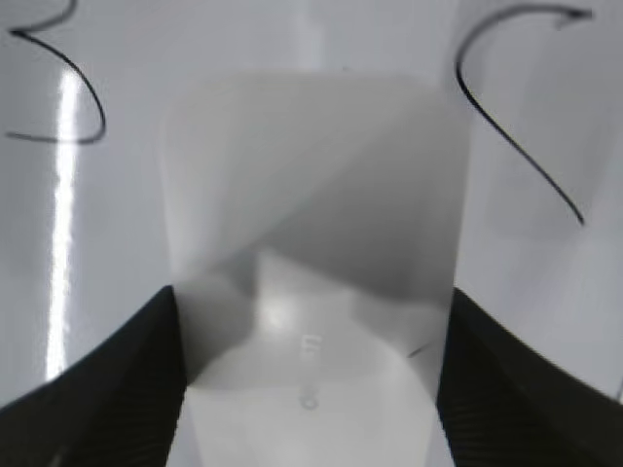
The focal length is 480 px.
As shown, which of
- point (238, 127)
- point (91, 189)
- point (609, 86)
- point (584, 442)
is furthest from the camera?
point (91, 189)

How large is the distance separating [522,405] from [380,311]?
0.037 m

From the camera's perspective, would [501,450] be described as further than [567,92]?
No

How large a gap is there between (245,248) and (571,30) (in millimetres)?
177

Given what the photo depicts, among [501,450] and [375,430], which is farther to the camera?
[375,430]

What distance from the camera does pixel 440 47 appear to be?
20.8 centimetres

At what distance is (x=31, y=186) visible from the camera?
0.808 feet

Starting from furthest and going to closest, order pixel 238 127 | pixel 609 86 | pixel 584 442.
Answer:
pixel 609 86
pixel 238 127
pixel 584 442

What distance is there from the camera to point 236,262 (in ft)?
0.344

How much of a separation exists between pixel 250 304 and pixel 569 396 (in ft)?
0.206

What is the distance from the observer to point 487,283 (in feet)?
0.777

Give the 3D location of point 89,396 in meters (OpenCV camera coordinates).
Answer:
(-0.033, 0.027, 0.072)

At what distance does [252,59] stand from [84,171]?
103 millimetres

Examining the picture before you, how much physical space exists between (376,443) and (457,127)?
0.149 m

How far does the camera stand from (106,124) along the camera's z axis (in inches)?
9.17

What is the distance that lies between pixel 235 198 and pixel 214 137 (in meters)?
0.014

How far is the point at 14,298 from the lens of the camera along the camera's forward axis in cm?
26.7

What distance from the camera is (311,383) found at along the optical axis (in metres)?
0.108

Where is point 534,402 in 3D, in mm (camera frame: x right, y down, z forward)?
(33, 27, 71)

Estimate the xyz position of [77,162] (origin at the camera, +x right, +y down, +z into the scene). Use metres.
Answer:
(-0.118, -0.026, 0.240)

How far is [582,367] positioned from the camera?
9.56 inches

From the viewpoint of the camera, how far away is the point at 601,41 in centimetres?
20.1

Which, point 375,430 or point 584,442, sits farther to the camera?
point 375,430
